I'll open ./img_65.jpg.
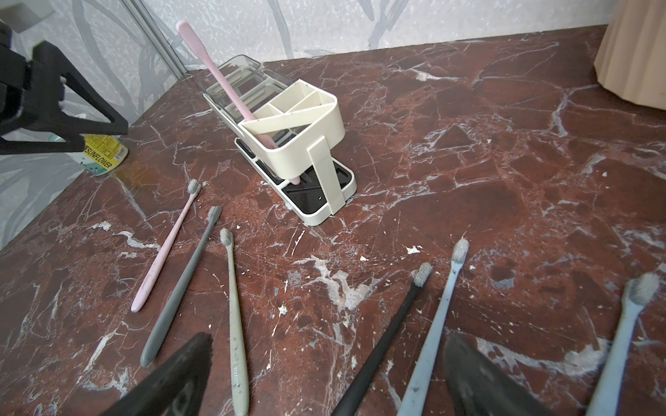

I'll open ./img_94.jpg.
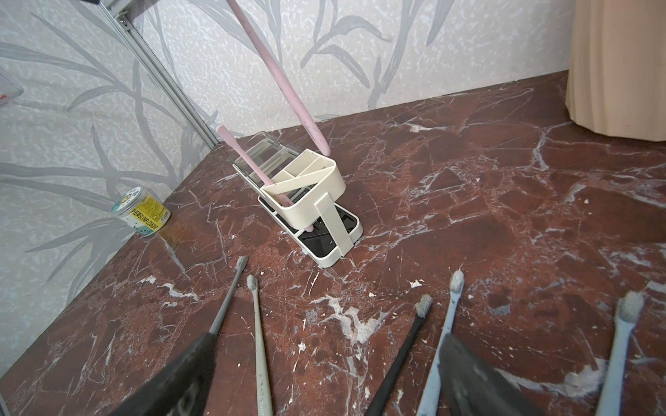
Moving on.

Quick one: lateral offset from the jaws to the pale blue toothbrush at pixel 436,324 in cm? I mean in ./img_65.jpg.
right by 9.1
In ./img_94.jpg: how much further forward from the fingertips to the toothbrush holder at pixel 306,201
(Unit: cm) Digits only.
16.5
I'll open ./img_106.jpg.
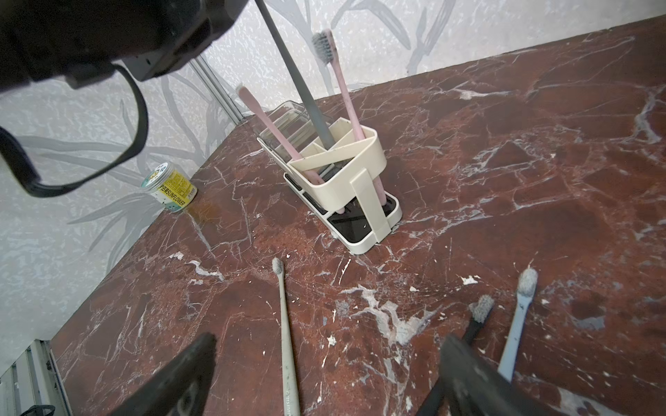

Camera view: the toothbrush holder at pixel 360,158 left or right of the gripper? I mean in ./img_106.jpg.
right
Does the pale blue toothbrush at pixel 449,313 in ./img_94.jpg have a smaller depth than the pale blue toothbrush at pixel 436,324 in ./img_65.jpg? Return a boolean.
false
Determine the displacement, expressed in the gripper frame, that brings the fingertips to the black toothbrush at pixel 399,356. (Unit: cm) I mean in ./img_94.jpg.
right by 7.0, down by 12.6, forward by 7.7
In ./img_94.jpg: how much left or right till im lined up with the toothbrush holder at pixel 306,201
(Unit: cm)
left by 2.2
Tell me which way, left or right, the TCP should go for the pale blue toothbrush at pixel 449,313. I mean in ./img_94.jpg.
right
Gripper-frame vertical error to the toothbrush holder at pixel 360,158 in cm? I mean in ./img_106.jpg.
up by 3.2
